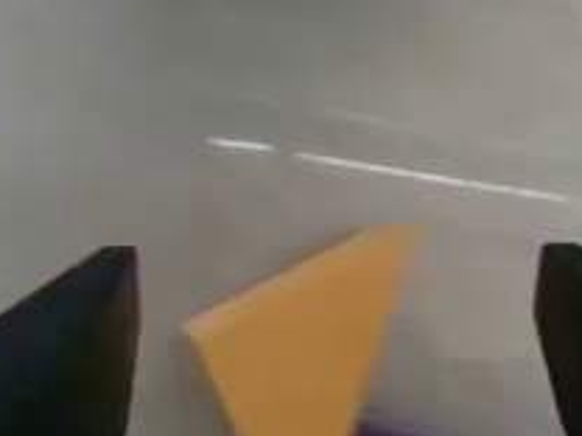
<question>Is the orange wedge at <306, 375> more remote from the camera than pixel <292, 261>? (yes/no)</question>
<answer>no</answer>
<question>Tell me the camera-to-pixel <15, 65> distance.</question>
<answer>approximately 6.8 in</answer>
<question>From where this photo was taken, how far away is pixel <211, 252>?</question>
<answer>approximately 6.9 in</answer>
